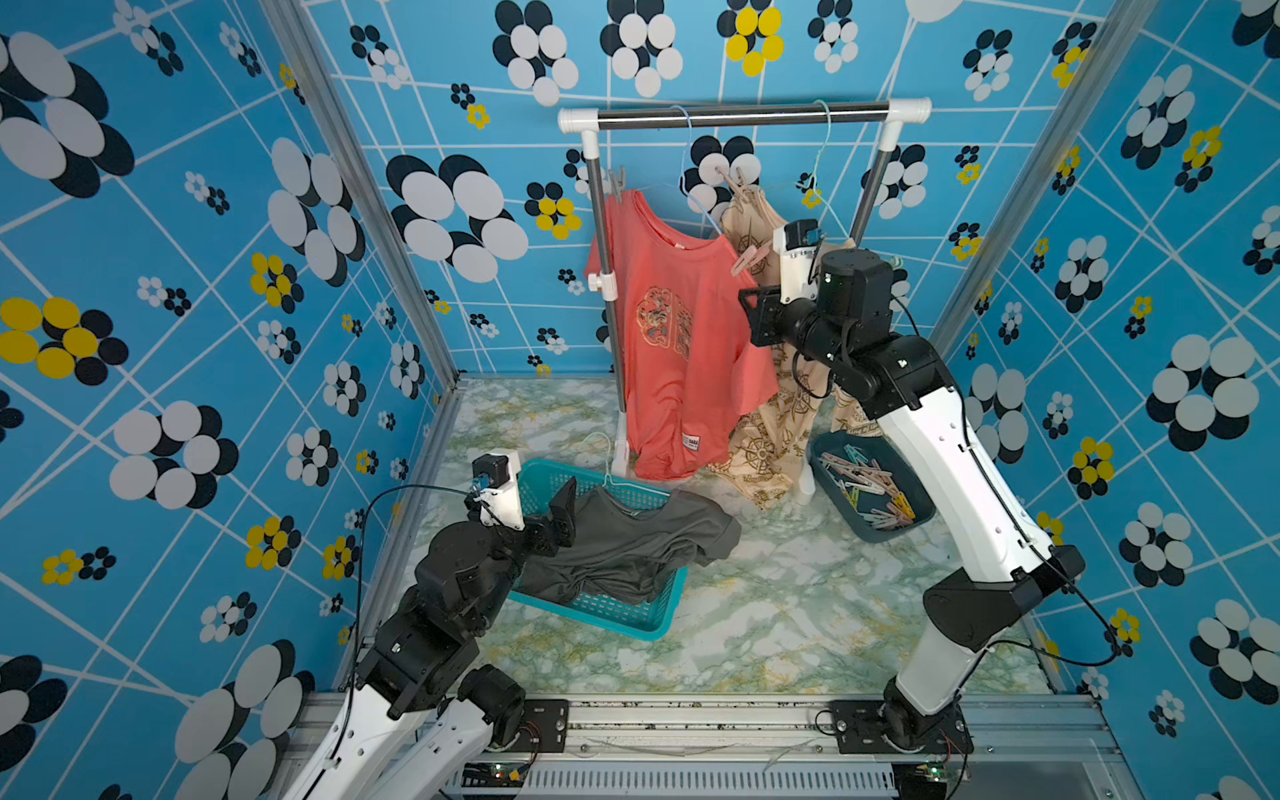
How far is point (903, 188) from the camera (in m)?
0.911
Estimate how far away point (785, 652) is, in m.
0.825
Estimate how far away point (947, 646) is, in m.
0.540
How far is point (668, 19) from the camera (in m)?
0.733
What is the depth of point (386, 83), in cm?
77.9
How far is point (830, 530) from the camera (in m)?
0.967
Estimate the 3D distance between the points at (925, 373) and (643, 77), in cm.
65.3
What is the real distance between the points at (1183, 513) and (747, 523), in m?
0.616
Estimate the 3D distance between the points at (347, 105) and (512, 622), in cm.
90.5
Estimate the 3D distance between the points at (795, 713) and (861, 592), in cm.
24.2
